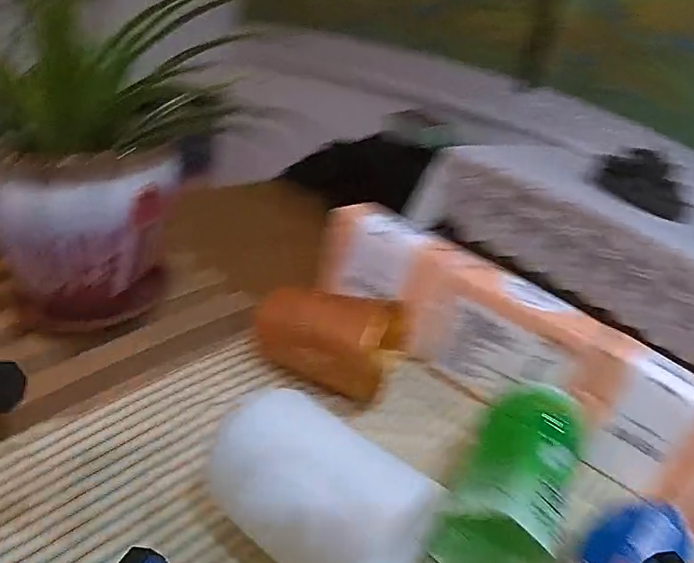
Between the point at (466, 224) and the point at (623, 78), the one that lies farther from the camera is the point at (623, 78).
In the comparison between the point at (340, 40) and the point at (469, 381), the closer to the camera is the point at (469, 381).
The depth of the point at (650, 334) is 90.1 centimeters.
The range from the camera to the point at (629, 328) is 92.8 centimeters.
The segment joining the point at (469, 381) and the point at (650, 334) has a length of 70.0 centimeters.
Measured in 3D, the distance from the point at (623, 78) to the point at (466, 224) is 81.7 centimeters.
